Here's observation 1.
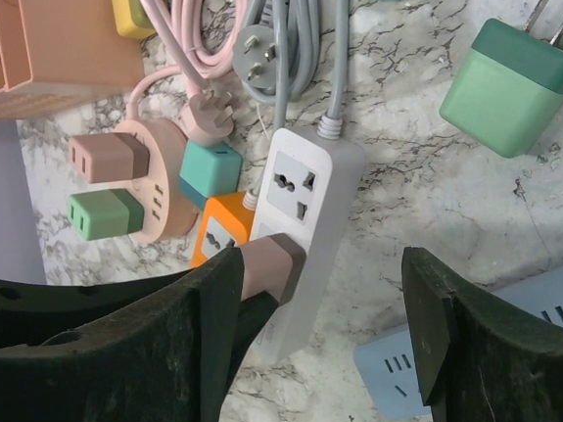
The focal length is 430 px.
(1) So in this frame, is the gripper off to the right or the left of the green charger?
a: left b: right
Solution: a
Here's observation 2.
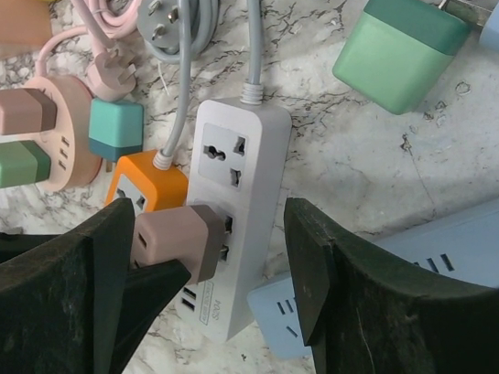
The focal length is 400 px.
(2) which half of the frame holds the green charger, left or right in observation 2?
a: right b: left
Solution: a
